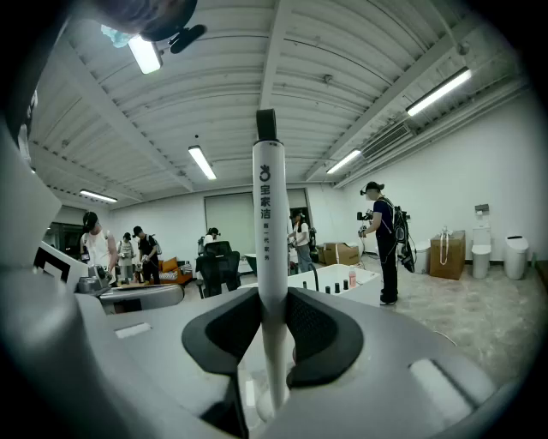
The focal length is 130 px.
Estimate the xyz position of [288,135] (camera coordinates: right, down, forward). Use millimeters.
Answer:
(269, -1585, 2102)

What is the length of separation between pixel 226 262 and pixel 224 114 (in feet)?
6.507

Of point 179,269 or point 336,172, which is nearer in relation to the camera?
point 179,269

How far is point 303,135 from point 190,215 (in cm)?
367.2

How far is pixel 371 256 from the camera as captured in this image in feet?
10.272

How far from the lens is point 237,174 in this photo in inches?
131.58

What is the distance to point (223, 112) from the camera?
140.5 centimetres

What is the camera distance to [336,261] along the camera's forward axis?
292.1 centimetres

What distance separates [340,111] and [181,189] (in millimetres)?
4226

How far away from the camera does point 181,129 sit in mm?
1439

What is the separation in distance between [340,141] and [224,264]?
2.961m

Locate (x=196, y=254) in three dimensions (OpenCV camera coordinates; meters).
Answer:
(-2.290, 0.960, 3.421)

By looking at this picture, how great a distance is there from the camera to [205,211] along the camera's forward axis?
3.696 m

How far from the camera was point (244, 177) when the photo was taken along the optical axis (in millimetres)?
3639

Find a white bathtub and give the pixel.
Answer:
(339, 278)

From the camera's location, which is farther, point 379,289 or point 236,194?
point 236,194

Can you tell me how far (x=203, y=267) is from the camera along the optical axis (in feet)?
4.277

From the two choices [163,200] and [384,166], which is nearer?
[384,166]
